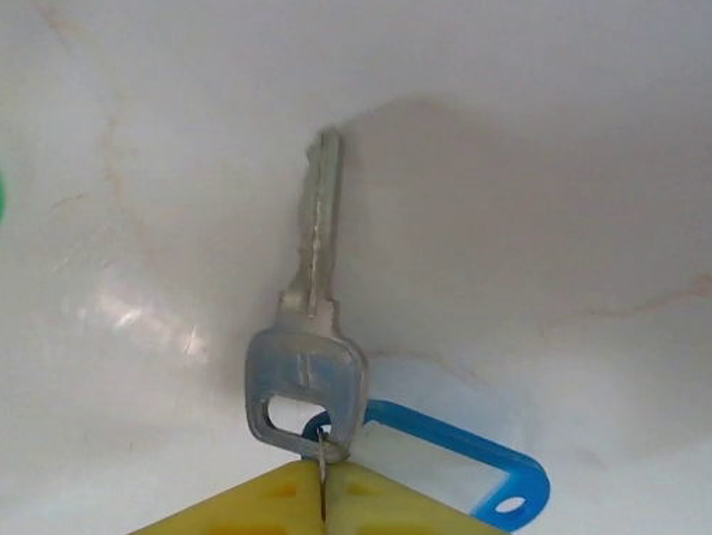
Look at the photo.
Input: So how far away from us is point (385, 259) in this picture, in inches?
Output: 4.0 inches
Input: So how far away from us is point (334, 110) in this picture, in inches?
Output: 3.7 inches
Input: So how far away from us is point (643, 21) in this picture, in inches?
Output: 3.6 inches
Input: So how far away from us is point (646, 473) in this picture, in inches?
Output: 4.5 inches
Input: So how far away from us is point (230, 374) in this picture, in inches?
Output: 4.2 inches
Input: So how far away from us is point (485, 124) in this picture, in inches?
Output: 3.7 inches
